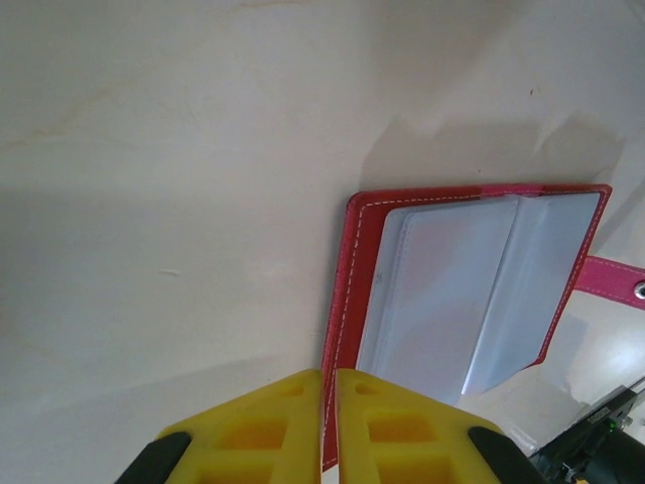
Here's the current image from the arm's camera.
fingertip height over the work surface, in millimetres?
About 27 mm
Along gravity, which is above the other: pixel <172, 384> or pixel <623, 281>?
Pixel <623, 281>
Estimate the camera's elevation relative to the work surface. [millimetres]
About 83 mm
